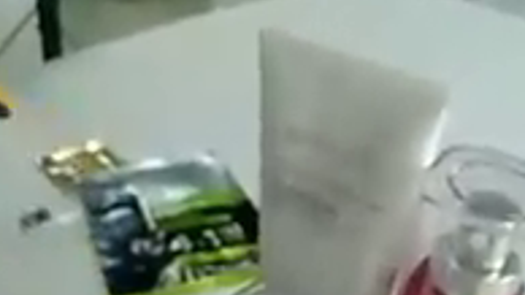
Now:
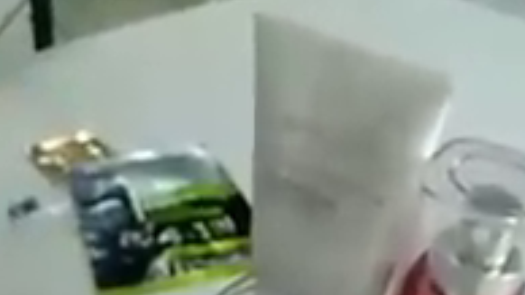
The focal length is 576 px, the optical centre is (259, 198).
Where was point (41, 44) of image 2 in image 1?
[50, 54]
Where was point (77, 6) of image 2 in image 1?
[84, 15]
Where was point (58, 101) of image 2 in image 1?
[67, 112]
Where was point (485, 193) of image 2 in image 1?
[483, 199]
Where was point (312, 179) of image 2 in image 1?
[315, 188]
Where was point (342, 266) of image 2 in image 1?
[346, 272]
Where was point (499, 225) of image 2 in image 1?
[496, 230]
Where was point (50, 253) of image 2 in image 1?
[62, 261]
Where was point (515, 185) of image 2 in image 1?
[513, 190]
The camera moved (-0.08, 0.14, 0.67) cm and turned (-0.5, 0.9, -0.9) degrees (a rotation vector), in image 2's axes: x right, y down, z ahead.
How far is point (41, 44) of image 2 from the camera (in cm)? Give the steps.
Same point in image 1: (50, 54)
Lens distortion: too large to triangulate
Estimated depth ≈ 83.6 cm
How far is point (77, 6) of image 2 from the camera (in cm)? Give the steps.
Same point in image 1: (84, 15)
Lens distortion: too large to triangulate
Estimated depth ≈ 332.3 cm
